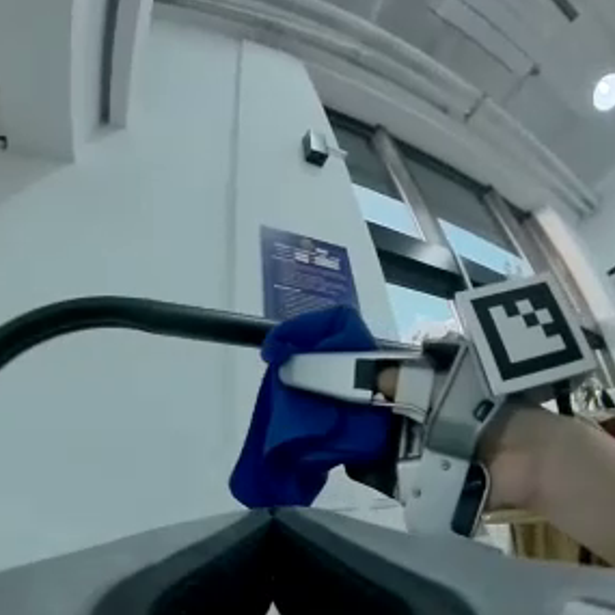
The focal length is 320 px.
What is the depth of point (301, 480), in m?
0.221
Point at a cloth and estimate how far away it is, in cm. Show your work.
Pixel: (307, 404)
Edge pixels: (258, 397), (400, 431)
Apparent span = sqrt((400 - 258)^2 + (431 - 397)^2) = 146 px
True span: about 10.1 cm
Distance from the camera = focal length * true span / apparent span = 320 * 10.1 / 146 = 22.1 cm
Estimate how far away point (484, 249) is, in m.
2.520
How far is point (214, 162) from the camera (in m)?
1.033
